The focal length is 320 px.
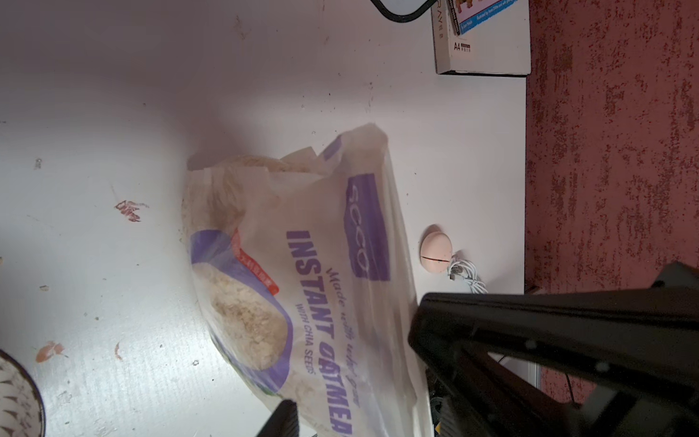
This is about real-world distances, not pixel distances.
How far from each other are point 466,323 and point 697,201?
57.3 cm

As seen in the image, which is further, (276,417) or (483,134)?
(483,134)

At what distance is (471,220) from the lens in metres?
0.467

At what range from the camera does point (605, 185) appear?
1.691 ft

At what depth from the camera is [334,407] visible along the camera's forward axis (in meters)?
0.135

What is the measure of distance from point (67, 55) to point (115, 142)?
2.00 inches

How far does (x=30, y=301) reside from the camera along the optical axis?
0.664ft

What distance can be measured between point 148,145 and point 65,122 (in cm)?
4.3

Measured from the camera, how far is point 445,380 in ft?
0.329

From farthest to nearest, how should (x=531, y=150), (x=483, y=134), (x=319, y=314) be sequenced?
(x=531, y=150) > (x=483, y=134) > (x=319, y=314)

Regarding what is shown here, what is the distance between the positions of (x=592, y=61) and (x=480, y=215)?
0.314 meters

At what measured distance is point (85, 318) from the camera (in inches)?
8.54

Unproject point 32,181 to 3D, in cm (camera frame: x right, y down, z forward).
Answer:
(-18.5, -2.0, 20.1)

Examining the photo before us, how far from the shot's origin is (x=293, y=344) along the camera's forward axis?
14.1 centimetres

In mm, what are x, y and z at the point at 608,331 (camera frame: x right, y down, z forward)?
(68, 28, 78)

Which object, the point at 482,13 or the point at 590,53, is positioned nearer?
the point at 482,13

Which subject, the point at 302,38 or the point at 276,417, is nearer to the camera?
the point at 276,417

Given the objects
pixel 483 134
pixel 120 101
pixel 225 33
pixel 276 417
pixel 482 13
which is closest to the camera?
pixel 276 417

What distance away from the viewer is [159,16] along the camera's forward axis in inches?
9.19

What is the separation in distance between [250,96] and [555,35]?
0.567 meters

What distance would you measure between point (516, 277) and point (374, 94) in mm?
419

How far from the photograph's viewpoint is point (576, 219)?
55.7 cm

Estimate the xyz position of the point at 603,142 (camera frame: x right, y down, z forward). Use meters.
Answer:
(0.426, -0.118, 0.511)
